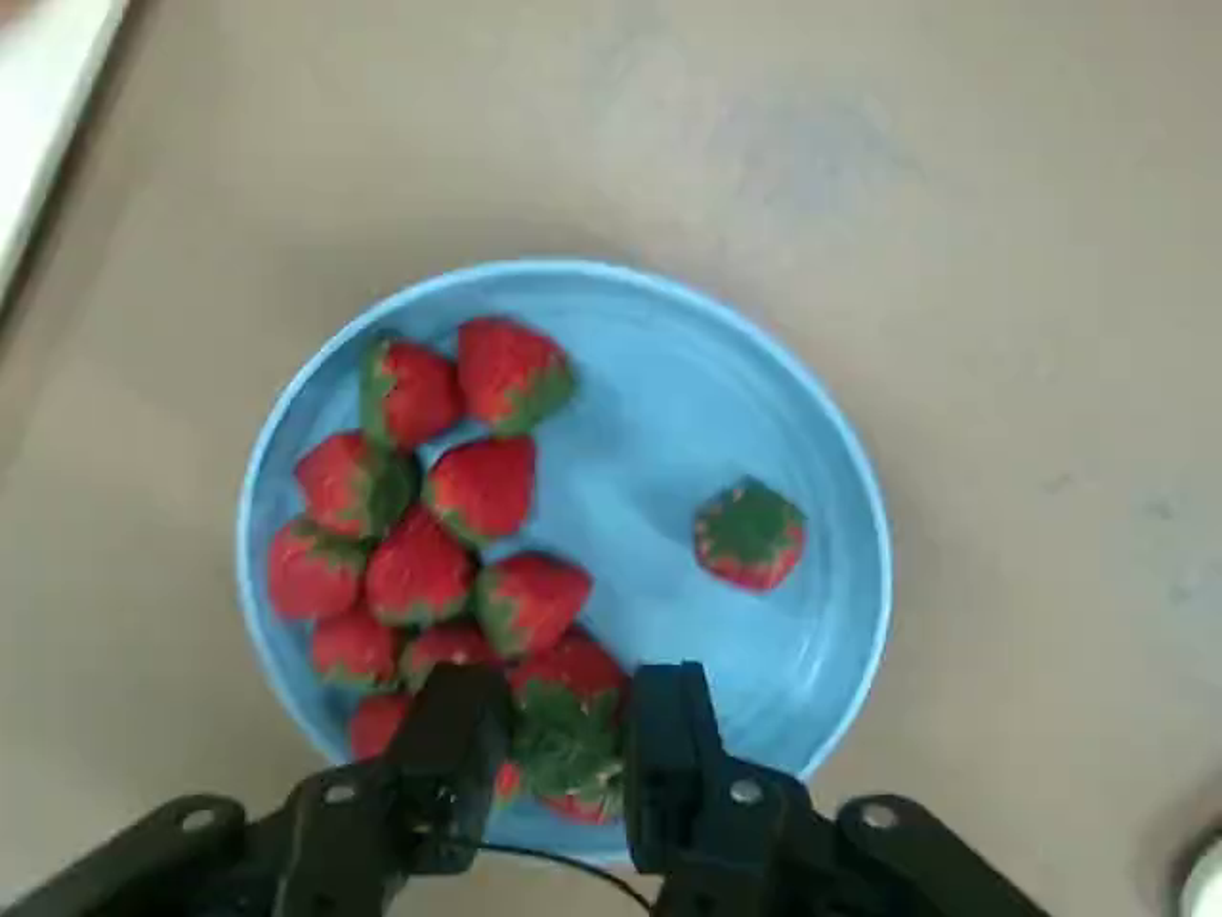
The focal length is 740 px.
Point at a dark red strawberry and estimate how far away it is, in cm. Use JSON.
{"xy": [478, 486], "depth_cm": 21.0}
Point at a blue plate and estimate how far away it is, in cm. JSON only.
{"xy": [804, 631], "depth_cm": 24.0}
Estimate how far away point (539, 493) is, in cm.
23.7
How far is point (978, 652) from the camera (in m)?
0.249
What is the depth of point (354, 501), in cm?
21.0
